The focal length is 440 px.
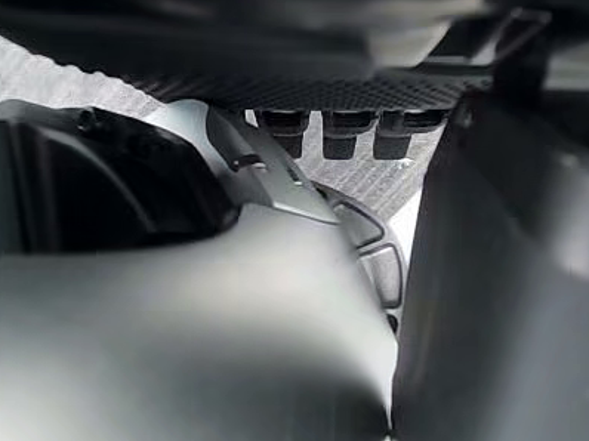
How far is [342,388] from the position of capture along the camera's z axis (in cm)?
8.0

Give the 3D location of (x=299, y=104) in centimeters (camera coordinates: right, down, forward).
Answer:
(0.1, -2.4, 9.2)

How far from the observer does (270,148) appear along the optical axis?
13.7 cm

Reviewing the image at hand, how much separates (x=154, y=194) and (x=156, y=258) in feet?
0.173

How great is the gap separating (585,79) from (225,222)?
69mm

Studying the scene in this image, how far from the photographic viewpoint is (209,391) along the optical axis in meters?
0.064

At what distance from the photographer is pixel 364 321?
9.9 cm

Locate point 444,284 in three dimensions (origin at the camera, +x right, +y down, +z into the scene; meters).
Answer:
(0.021, 0.009, 0.061)

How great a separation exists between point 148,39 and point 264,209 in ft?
0.180

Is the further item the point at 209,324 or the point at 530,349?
the point at 209,324

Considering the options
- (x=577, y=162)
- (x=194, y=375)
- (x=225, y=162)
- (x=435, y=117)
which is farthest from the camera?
(x=225, y=162)

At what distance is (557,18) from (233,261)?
0.060 m

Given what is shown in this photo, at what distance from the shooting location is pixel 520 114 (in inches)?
1.99

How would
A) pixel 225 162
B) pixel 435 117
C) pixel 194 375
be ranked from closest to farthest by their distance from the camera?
pixel 194 375 < pixel 435 117 < pixel 225 162

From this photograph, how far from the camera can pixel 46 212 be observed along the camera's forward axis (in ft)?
0.394

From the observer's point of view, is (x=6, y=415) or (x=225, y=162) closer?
(x=6, y=415)

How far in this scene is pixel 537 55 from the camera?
50 millimetres

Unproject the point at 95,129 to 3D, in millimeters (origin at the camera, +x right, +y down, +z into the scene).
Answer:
(-55, -25, 124)

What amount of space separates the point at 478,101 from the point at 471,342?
31 mm

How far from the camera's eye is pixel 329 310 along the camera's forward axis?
0.292 ft

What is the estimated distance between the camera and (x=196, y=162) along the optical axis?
0.126 meters

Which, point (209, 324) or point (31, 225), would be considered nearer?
point (209, 324)
